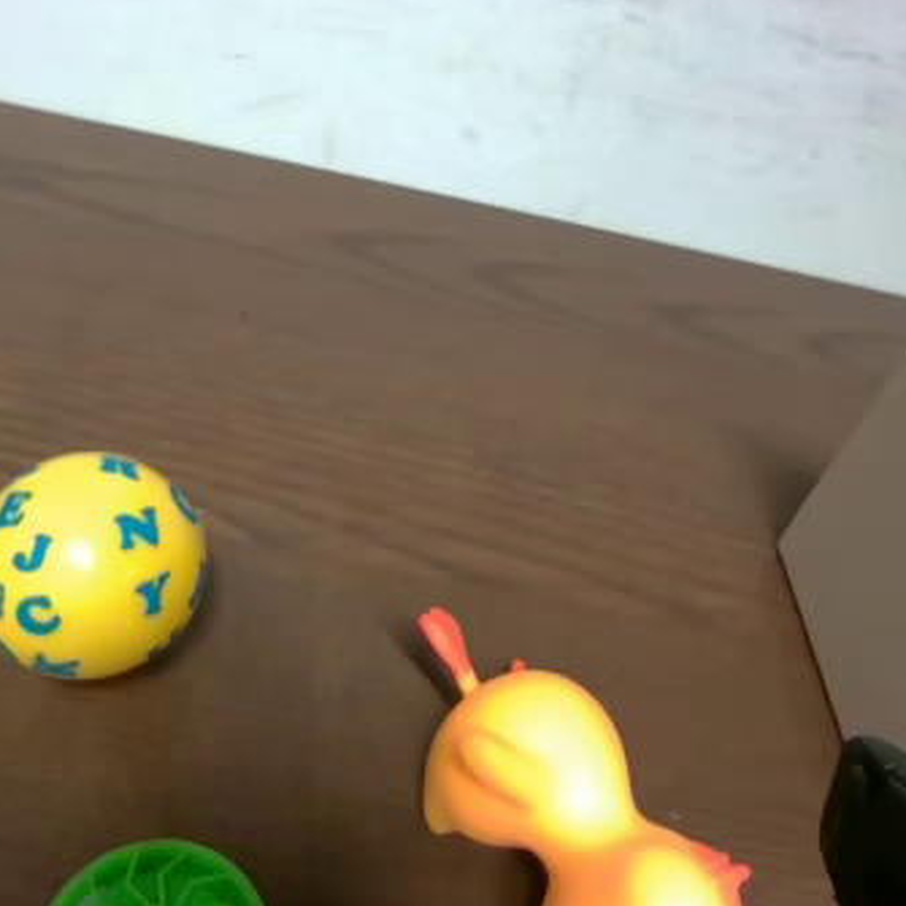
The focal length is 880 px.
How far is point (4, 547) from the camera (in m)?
0.23
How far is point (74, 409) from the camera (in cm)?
35.8
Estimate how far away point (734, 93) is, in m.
0.53
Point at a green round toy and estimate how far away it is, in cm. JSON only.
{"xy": [160, 901], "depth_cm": 20.0}
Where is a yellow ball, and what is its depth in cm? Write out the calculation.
Pixel: (90, 536)
Opposite edges: (4, 648), (169, 483)
Size in pixels = √((169 − 4)² + (648 − 483)²) = 233 px
Real size ≈ 6.1 cm
Depth = focal length × real size / size in pixels = 880 × 6.1 / 233 = 23.0 cm
